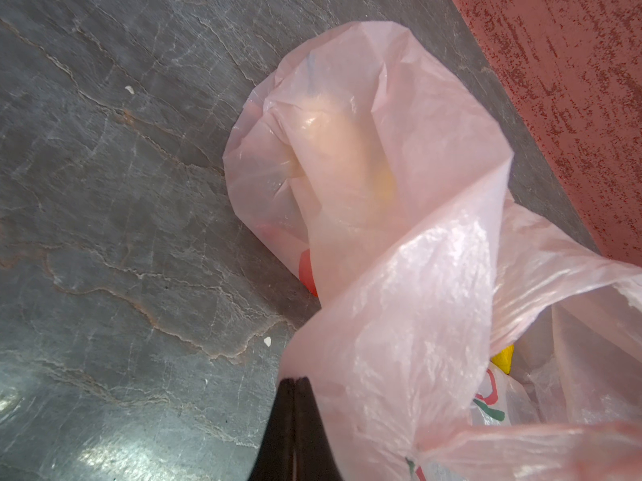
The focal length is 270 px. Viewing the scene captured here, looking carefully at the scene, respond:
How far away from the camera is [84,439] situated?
0.439ft

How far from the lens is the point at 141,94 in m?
0.173

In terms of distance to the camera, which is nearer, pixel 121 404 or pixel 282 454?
pixel 282 454

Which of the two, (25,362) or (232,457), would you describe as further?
(232,457)

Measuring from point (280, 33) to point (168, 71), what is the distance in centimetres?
11.6

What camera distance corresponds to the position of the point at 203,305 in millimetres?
178

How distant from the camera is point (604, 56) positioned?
45.1 centimetres

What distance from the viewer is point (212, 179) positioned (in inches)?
7.59

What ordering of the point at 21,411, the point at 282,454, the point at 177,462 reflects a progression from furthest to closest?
the point at 177,462 > the point at 21,411 > the point at 282,454

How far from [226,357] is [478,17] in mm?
611

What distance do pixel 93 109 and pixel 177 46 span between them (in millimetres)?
77

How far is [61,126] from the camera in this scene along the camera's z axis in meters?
0.146

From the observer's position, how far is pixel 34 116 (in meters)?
0.139

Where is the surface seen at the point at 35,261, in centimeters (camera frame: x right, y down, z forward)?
(-15.5, 1.1, 13.1)

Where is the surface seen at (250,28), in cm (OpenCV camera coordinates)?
(-6.2, -17.3, 23.0)

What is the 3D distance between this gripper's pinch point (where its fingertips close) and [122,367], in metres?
0.120

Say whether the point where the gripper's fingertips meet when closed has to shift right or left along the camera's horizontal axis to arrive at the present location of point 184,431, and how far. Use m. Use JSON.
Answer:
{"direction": "left", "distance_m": 0.075}

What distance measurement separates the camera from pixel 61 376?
13.2 cm

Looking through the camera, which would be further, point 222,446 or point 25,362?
point 222,446

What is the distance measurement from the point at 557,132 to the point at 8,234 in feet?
2.495

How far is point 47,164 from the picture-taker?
140 millimetres

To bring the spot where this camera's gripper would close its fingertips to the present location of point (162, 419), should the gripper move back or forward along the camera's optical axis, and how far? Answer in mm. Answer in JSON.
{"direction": "forward", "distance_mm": 62}

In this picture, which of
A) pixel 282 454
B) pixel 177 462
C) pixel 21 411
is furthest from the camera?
pixel 177 462

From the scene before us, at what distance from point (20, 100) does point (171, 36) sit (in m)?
0.104

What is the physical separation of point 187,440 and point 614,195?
0.803 m

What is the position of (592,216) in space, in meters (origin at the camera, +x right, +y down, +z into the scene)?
(0.573, -0.049, 0.640)

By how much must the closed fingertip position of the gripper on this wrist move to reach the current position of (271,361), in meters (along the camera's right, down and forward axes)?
(-0.027, 0.034, 0.106)
